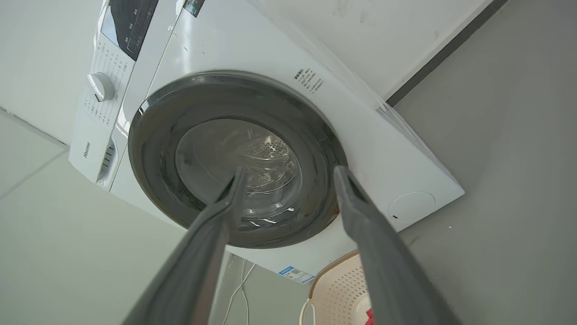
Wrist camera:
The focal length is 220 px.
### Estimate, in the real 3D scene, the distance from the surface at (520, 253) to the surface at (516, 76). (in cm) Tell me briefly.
I'd say 50.0cm.

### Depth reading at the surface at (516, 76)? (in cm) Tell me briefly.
The camera is 60.0cm from the surface at (516, 76).

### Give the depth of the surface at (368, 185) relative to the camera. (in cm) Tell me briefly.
The depth is 52.7cm.

